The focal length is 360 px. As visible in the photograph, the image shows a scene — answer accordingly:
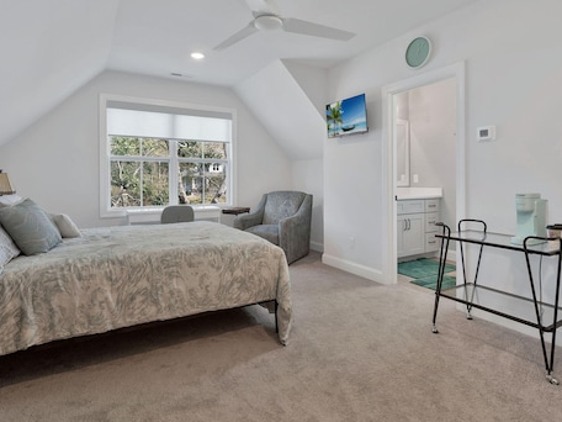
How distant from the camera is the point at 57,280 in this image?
6.72ft

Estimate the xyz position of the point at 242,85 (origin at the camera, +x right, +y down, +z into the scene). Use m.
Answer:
(-0.56, -1.83, 5.27)

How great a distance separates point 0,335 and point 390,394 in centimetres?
203

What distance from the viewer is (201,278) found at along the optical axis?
8.00 feet

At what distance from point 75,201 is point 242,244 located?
3122 mm

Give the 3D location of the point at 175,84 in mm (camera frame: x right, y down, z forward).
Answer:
(-1494, -1801, 5151)

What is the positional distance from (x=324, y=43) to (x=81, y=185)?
3.45m

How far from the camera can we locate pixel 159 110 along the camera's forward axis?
508 centimetres

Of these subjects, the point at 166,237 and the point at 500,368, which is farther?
the point at 166,237

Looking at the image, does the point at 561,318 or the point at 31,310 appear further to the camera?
the point at 561,318

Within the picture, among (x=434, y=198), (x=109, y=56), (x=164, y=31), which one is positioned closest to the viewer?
(x=164, y=31)

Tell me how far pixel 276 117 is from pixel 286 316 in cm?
350

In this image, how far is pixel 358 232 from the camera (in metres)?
4.25

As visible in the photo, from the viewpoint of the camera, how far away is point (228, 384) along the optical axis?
2.04 metres

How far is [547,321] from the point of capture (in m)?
2.39

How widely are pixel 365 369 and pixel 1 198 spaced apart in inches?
124

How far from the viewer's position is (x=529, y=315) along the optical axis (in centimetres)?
260

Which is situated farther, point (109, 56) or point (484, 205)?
point (109, 56)

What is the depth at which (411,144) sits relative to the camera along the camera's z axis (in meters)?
5.42

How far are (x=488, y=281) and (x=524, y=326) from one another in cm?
39

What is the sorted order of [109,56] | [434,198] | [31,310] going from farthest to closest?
[434,198]
[109,56]
[31,310]

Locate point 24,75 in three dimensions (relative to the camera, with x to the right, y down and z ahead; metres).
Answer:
(-1.88, -0.99, 2.68)

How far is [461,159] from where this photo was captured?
3.01 metres
